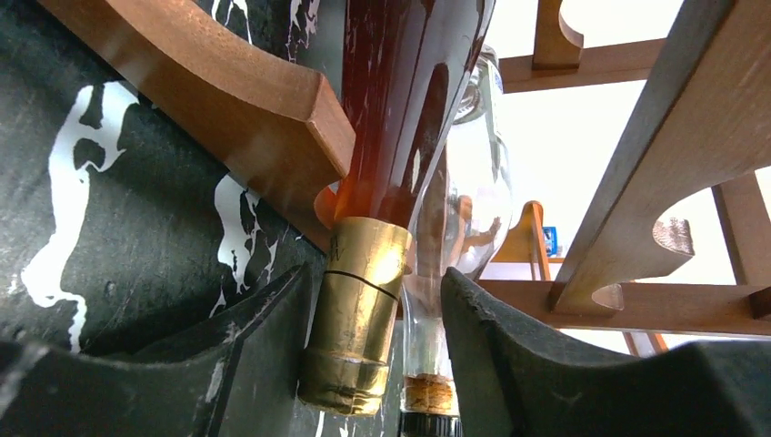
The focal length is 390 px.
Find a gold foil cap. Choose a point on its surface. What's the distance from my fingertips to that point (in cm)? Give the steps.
Where the fingertips would meet: at (372, 269), depth ~ 14.9 cm
Gold foil cap: at (344, 368), depth ~ 11.8 cm
Ahead = object depth - fingertip depth = 11.8 - 14.9 = -3.1 cm
Right of the fingertips ~ -0.8 cm
Down from the fingertips ~ 2.6 cm
Straight-line distance = sqrt(ahead**2 + right**2 + down**2) = sqrt((-3.1)**2 + (-0.8)**2 + 2.6**2) = 4.1 cm
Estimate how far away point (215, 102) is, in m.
0.090
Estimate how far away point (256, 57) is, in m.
0.090
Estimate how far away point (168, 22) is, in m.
0.076
